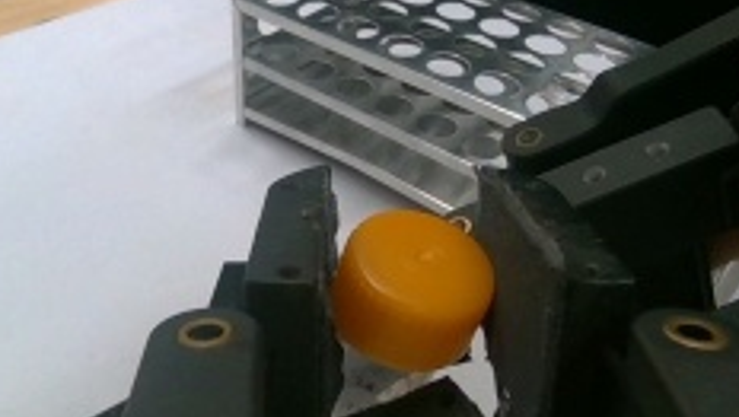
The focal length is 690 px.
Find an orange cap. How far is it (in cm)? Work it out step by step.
Location: (415, 303)
Edges: (340, 263), (482, 319)
Size in the image = √((482 - 340)² + (319 - 263)²) = 153 px
True size ≈ 2.0 cm
Distance = focal length × true size / size in the image = 690 × 2.0 / 153 = 9.0 cm
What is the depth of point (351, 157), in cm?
33.1
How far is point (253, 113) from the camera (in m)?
0.363
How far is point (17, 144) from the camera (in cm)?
34.6
